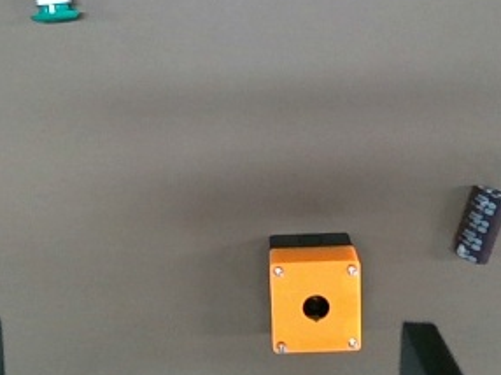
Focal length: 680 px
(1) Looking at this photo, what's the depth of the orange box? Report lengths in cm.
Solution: 54.5
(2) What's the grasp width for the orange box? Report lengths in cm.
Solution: 7.5
